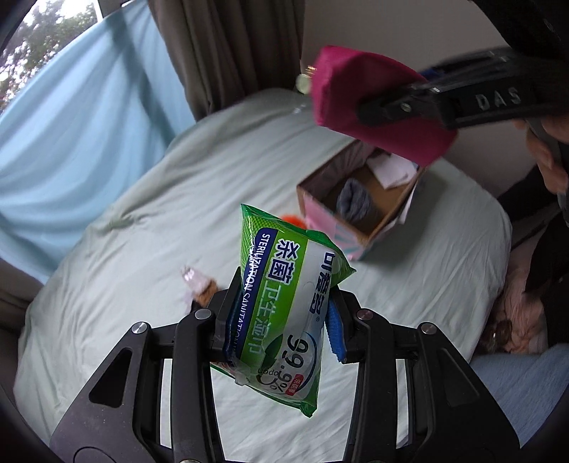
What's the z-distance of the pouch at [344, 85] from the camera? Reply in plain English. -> The picture puts the pouch at [344, 85] at a depth of 0.105m.
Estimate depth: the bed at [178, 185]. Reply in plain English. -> In this image, the depth of the bed at [178, 185] is roughly 0.605m.
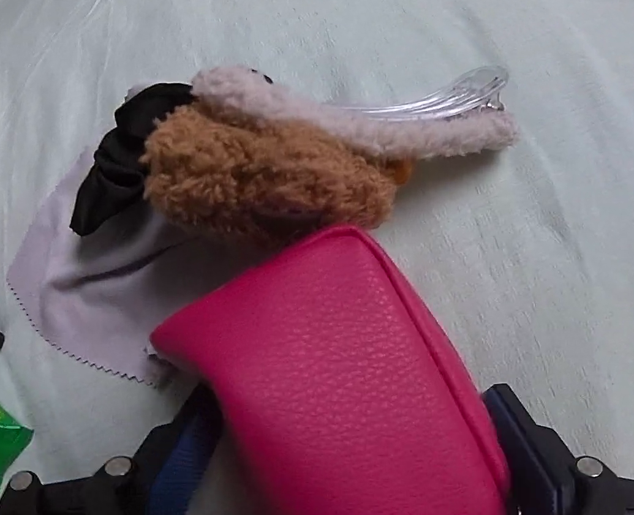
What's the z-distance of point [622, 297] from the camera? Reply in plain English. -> The picture puts point [622, 297] at a depth of 0.097m.
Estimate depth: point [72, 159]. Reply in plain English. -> In this image, the depth of point [72, 159] is roughly 0.144m.
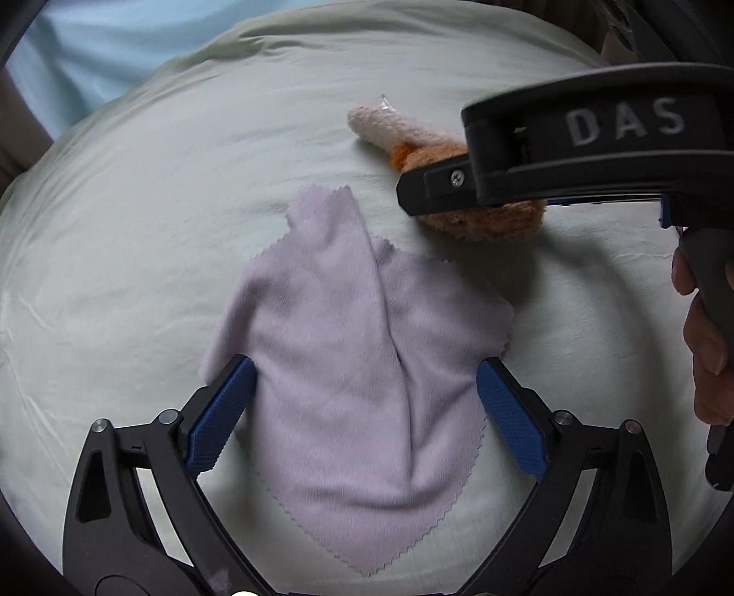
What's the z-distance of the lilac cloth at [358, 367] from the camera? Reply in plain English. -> The picture puts the lilac cloth at [358, 367] at a depth of 0.102m.
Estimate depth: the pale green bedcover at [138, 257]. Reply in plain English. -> In this image, the depth of the pale green bedcover at [138, 257] is roughly 0.132m.
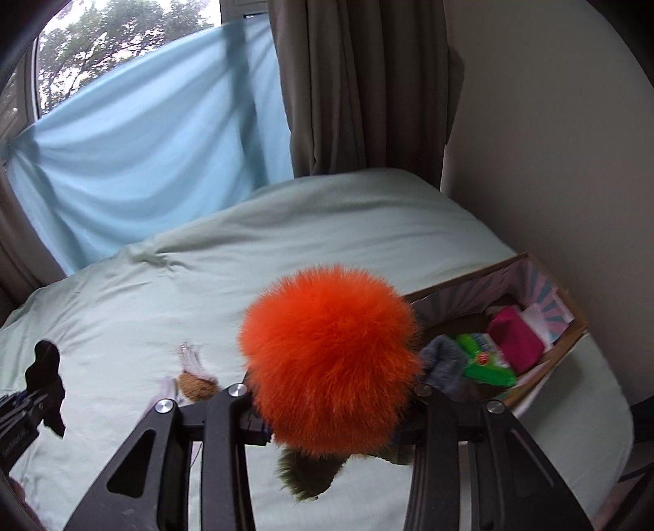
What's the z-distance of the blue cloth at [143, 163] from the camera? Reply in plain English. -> The picture puts the blue cloth at [143, 163] at a depth of 0.650m.
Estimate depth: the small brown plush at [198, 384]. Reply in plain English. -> In this image, the depth of the small brown plush at [198, 384] is roughly 0.287m.
